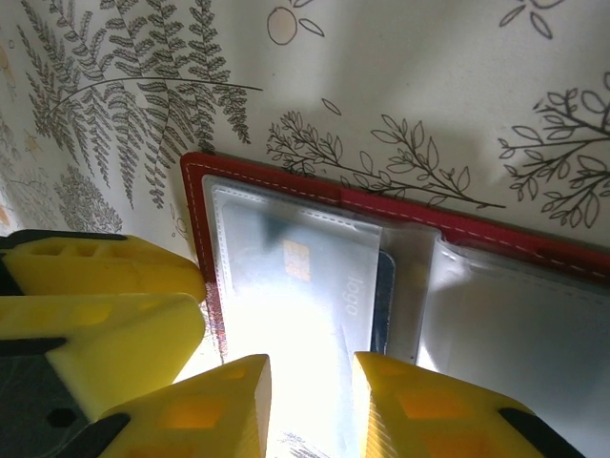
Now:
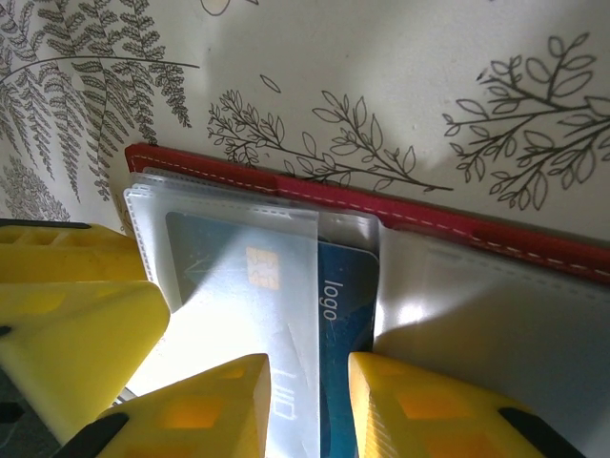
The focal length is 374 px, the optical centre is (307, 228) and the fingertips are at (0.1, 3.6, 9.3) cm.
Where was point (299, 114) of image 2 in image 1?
[358, 135]
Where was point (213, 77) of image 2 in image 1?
[275, 99]
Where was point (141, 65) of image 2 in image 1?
[205, 86]
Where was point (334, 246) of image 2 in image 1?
[389, 256]
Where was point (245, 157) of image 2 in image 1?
[302, 173]
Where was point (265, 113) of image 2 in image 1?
[324, 132]
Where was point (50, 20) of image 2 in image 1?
[120, 45]
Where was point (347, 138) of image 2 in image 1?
[404, 158]
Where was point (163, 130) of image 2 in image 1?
[222, 145]
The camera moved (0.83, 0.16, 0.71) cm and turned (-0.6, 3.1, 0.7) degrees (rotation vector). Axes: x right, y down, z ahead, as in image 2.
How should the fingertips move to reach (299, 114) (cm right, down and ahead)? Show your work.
Match in image 1: (358, 135)
Lens distortion: small
With the camera's turn undone = (358, 135) rotated by (0.6, -3.1, -0.7) degrees = (336, 131)
Parallax in x = 336 - 299 = 37 px
Pixels from centre = 336 - 307 = 29 px
Depth = (focal length × move right - pixels from centre × move ahead) / parallax = (374 × 0.83 - 29 × 0.71) / 37 = (310.42 - 20.59) / 37 = 289.83 / 37 = 7.8 cm
Right of the camera = (x - centre x) × depth / focal length = (299 - 307) × 7.8 / 374 = -0.2 cm
Down from the camera = (y - centre y) × depth / focal length = (114 - 228) × 7.8 / 374 = -2.4 cm
Offset = (right, down, depth) - fingertips = (-0.2, -2.4, 7.8) - (0.1, 3.6, 9.3) = (-0.3, -6.0, -1.5) cm
Would closing now pinch that exact spot? no
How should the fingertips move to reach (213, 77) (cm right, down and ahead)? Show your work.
Match in image 1: (275, 99)
Lens distortion: small
With the camera's turn undone = (275, 99) rotated by (0.6, -3.1, -0.7) degrees = (253, 94)
Parallax in x = 253 - 213 = 40 px
Pixels from centre = 253 - 307 = -54 px
Depth = (focal length × move right - pixels from centre × move ahead) / parallax = (374 × 0.83 - (-54) × 0.71) / 40 = (310.42 - (-38.34)) / 40 = 348.76 / 40 = 8.7 cm
Right of the camera = (x - centre x) × depth / focal length = (213 - 307) × 8.7 / 374 = -2.2 cm
Down from the camera = (y - centre y) × depth / focal length = (77 - 228) × 8.7 / 374 = -3.5 cm
Offset = (right, down, depth) - fingertips = (-2.2, -3.5, 8.7) - (0.1, 3.6, 9.3) = (-2.3, -7.1, -0.6) cm
Would closing now pinch that exact spot? no
